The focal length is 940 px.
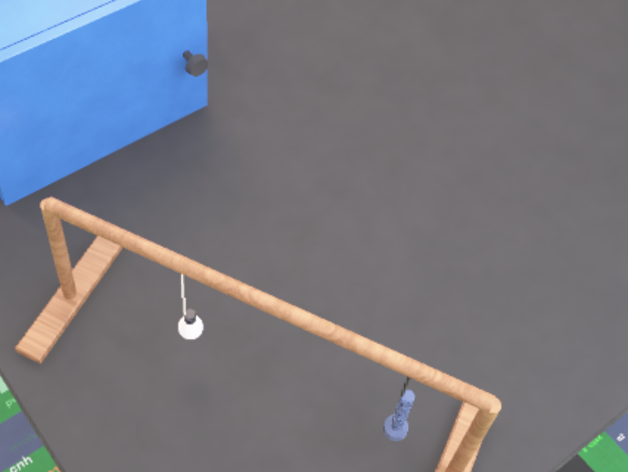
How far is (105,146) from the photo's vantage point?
3.606 ft

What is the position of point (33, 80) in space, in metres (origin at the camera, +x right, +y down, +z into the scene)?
(-0.288, -0.160, 0.945)

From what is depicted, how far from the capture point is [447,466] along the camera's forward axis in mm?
909

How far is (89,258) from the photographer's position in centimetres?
101.9

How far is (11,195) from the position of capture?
105.1 centimetres

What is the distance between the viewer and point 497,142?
3.869ft

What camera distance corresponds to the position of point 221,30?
125.2 cm

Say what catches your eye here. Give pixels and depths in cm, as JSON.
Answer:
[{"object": "bolt", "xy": [397, 422], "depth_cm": 87.7}]

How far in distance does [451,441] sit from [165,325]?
31.5 cm

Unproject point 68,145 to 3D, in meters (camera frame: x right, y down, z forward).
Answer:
(-0.280, -0.103, 1.054)

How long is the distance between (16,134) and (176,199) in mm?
198

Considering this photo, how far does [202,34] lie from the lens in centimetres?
106.8

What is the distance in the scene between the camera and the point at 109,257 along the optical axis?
1022 mm
